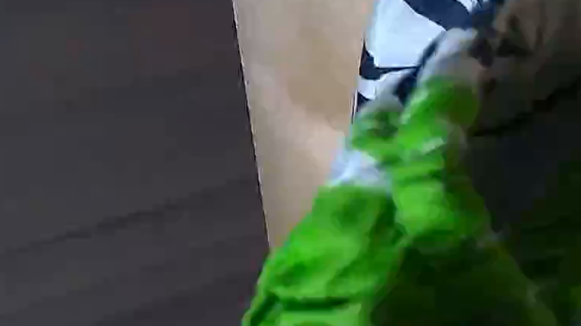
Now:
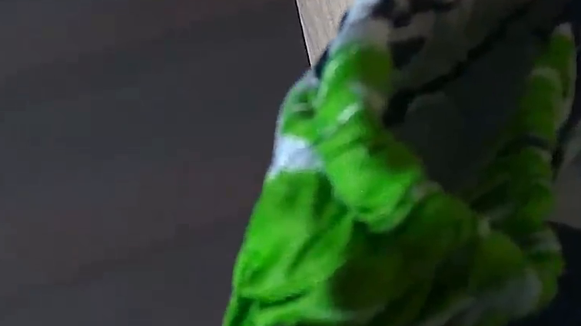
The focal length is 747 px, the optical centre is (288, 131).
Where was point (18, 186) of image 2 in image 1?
out of view
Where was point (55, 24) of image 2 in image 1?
out of view
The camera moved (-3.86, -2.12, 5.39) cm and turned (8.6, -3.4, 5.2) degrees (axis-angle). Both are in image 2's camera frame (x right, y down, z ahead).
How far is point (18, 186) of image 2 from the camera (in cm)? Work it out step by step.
In image 1: out of view, so can't triangulate
Depth ≈ 91.0 cm
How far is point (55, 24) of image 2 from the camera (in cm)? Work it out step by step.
In image 1: out of view, so can't triangulate
Depth ≈ 88.8 cm
